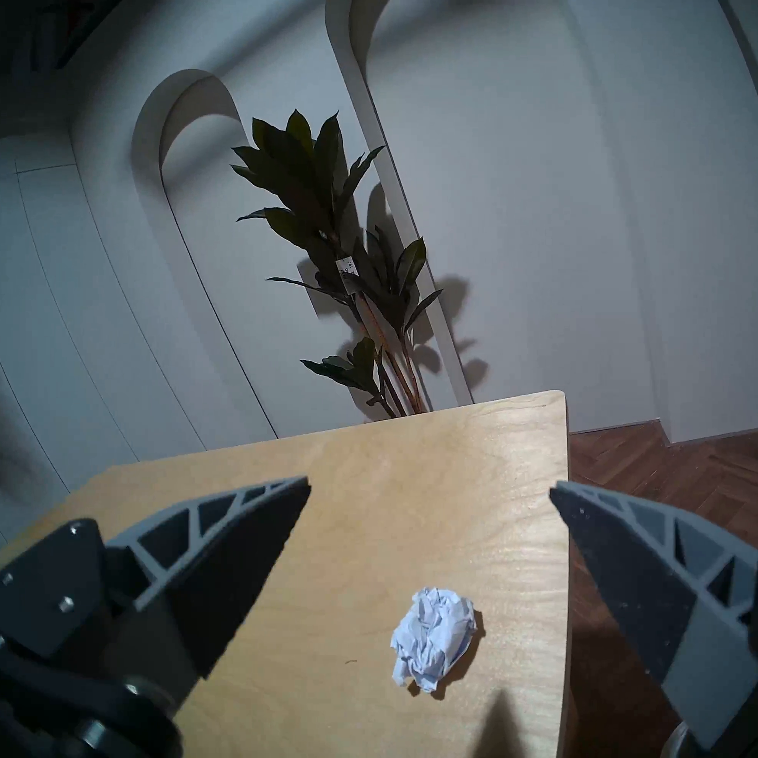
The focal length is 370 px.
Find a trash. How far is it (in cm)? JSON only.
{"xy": [432, 644], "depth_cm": 18.3}
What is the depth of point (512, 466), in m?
0.338
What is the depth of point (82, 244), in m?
1.687
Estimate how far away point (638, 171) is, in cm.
106.5
